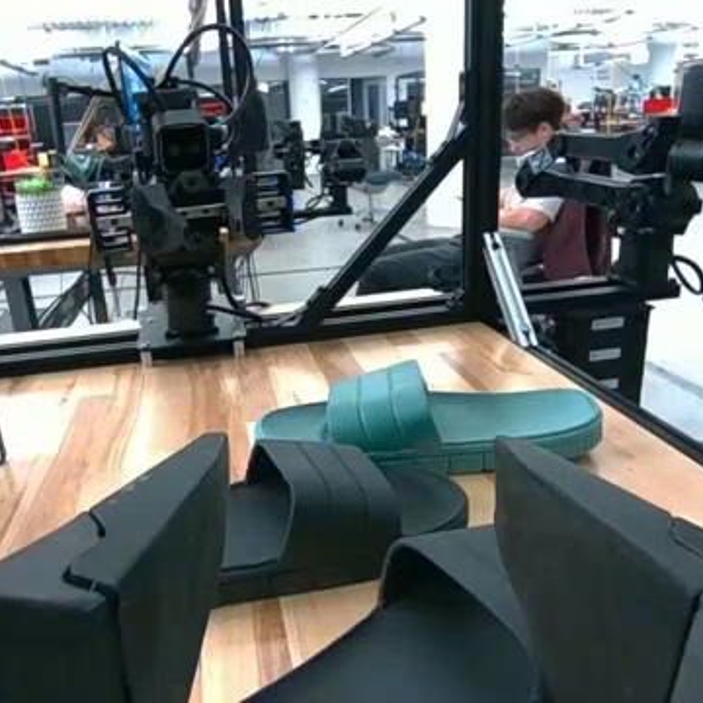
In a mirror-image copy of the picture, is the teal slide located at (428, 430) farther right than the black slide located at (319, 508)?
no
From the viewpoint of someone looking back toward the camera, is the black slide located at (319, 508) left of the teal slide located at (428, 430)?
no
